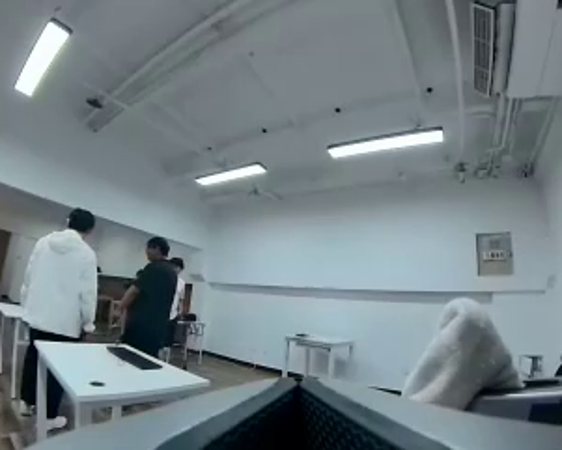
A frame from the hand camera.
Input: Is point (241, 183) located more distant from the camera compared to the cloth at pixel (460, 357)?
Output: Yes
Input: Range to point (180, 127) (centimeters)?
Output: 397.4
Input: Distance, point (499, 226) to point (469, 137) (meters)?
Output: 1.265
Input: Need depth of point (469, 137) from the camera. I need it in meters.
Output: 3.001
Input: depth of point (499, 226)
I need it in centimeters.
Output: 316.9
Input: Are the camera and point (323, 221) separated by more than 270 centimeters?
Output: Yes
